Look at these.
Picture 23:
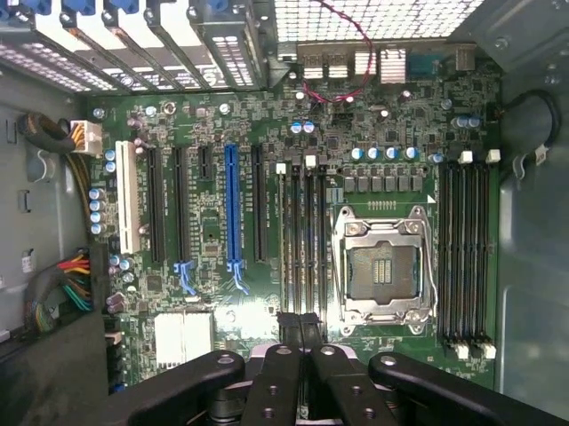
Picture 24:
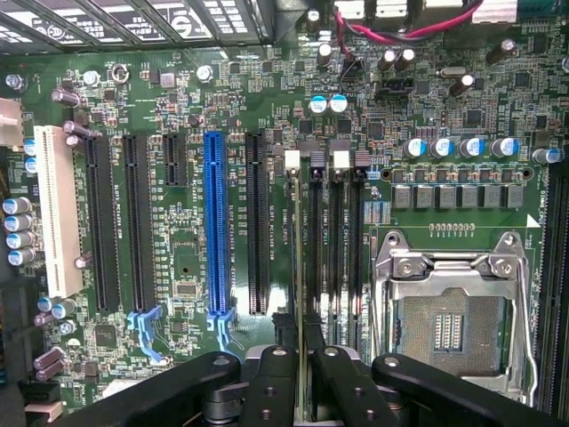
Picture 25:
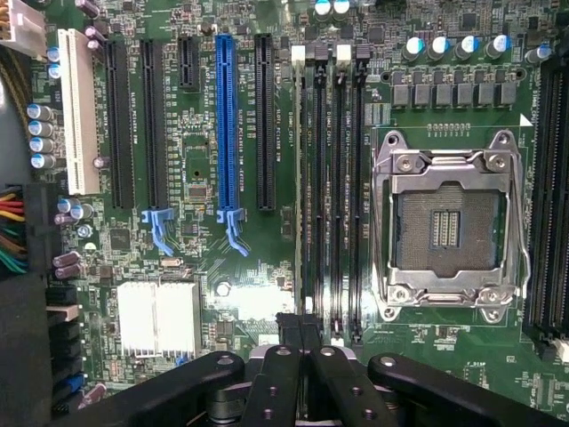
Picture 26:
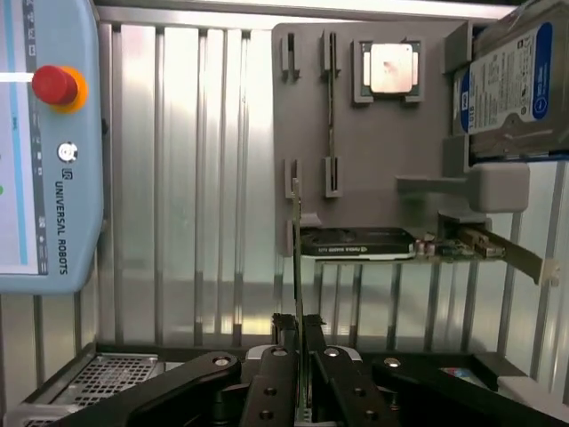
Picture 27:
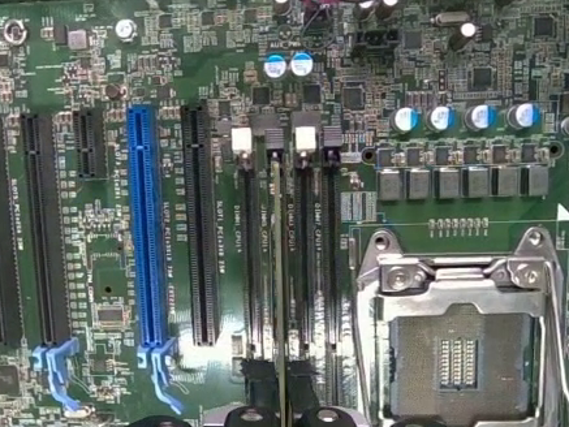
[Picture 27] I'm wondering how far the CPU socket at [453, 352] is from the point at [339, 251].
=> About 2.3 inches
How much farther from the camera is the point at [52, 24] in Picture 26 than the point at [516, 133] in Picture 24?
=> 4.3 inches
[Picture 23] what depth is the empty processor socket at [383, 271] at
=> About 10.8 inches
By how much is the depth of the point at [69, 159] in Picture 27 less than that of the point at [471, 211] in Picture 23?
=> 2.9 inches
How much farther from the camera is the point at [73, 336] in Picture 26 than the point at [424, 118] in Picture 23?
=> 3.0 inches
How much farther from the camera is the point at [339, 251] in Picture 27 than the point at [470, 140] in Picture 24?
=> 1.4 inches
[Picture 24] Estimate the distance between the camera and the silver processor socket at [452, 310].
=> About 6.9 inches
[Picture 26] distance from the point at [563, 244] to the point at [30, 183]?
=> About 20.1 inches
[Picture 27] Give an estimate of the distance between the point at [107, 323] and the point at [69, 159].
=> About 2.6 inches
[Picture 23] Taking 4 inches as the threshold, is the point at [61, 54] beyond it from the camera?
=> Yes
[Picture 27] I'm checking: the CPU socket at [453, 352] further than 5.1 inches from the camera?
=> Yes
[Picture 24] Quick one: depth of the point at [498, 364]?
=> About 6.9 inches
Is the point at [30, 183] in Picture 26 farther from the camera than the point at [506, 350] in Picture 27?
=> Yes
